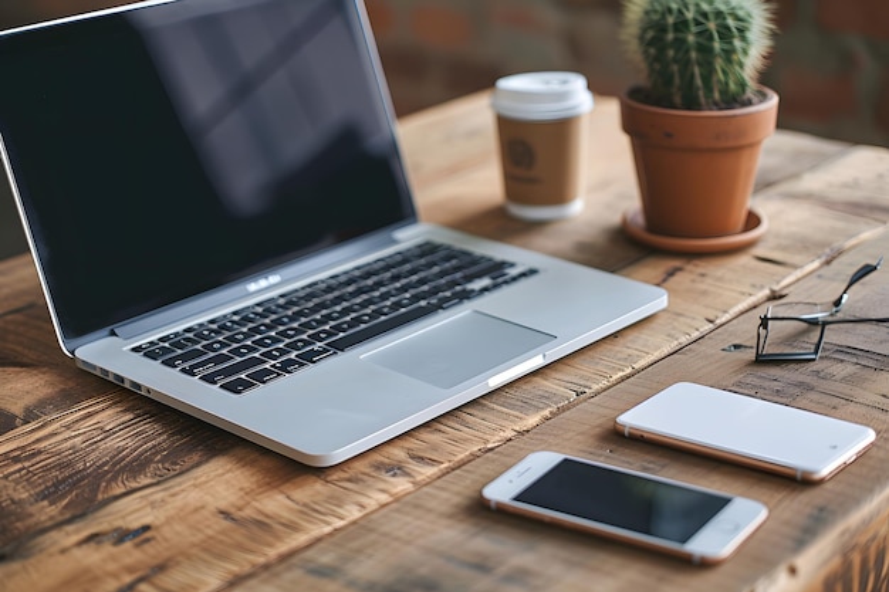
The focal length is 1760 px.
how long the smartphone near [626, 506] is? Don't use digits.
fourteen centimetres
The length of the laptop keyboard is what? Don't use digits.
twenty-six centimetres
would the terracotta pot be more than 8 centimetres across
(Y/N)
Y
what is distance of the laptop keyboard to the camera
Don't use digits.
one hundred twelve centimetres
What's the distance between the coffee cup near [543, 142] and the laptop keyboard near [328, 317]? Don't use digits.
twenty-seven centimetres
